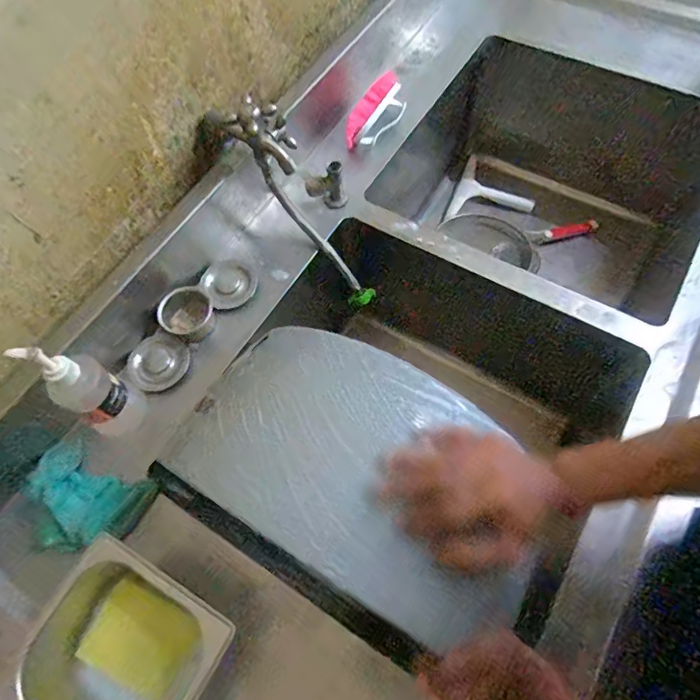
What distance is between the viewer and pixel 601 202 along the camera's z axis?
1096 millimetres

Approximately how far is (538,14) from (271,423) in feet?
3.427

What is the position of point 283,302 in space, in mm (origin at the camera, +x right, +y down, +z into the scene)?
(-125, -89, 890)

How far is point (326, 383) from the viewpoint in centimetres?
47.2

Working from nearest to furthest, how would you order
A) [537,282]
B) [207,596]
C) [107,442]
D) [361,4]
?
[207,596]
[107,442]
[537,282]
[361,4]

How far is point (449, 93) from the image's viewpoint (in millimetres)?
1042

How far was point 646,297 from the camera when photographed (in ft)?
3.491

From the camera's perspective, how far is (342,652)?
51.7 cm

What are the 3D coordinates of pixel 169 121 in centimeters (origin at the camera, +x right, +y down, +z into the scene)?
(-23.3, -29.4, 60.8)

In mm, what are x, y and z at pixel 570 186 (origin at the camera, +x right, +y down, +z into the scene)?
(514, -381, 1100)

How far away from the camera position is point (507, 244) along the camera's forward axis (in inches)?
42.97

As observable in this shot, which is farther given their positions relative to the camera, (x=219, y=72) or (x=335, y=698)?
(x=219, y=72)

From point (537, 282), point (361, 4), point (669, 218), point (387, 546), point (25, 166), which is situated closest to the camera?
point (387, 546)

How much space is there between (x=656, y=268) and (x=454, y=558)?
3.006 feet

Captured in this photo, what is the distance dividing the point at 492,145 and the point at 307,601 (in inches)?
40.33

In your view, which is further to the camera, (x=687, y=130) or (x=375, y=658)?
(x=687, y=130)

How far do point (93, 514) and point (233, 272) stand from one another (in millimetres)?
372

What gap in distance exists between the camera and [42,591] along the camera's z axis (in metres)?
0.559

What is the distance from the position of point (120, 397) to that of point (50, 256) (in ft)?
0.609

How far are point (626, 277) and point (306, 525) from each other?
100.0 cm

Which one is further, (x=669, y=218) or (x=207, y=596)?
(x=669, y=218)

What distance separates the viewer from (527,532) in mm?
412

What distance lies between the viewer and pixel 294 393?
1.553 ft
